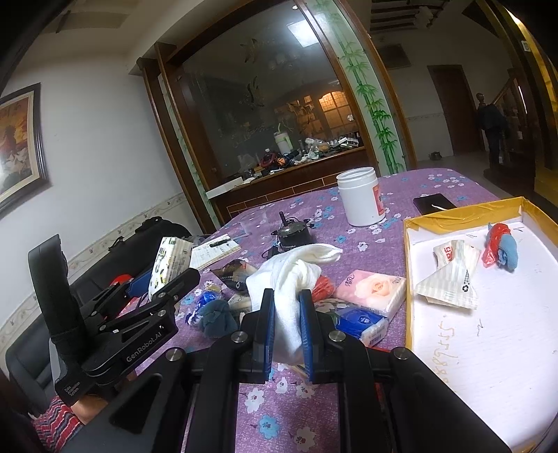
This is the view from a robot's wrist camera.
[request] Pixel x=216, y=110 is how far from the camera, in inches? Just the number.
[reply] 56.4
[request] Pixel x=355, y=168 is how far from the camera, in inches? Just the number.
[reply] 46.8
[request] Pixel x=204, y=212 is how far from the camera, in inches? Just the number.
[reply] 72.6
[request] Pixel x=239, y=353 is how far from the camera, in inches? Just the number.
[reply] 2.8
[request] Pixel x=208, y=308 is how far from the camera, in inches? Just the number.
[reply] 10.5
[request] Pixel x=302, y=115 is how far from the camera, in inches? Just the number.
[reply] 50.4
